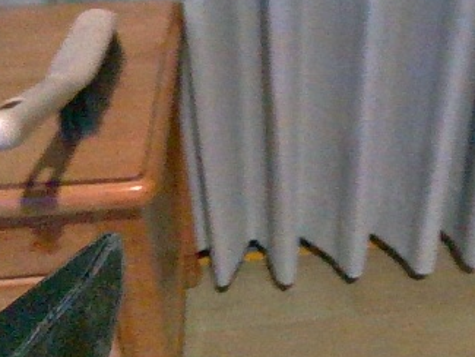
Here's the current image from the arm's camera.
As the picture shows it, must the brush handle seen at [2, 128] be moved right or left so that it lines up with the unmoving gripper?
Answer:
Right.
Does a forward translation of 0.18 metres carry the gripper's fingertips past the point level with the brush handle seen at [2, 128]? (Y/N)
Answer:
N.
